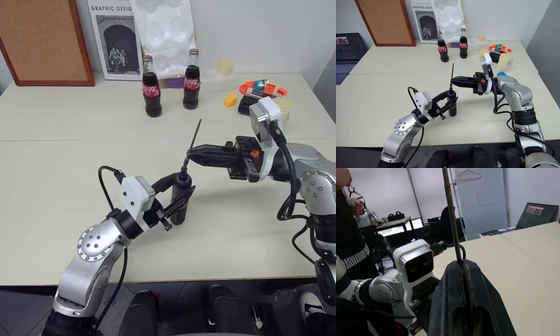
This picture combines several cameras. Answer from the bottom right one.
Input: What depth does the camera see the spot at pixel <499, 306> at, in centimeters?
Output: 6.1 cm
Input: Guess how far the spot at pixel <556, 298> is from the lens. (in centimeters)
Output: 29.6 cm
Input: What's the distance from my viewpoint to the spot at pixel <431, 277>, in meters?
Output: 0.194 m
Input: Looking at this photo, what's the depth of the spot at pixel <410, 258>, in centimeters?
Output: 15.6 cm
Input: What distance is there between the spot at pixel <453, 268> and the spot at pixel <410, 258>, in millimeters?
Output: 88 mm
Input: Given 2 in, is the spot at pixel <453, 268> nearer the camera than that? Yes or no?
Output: no
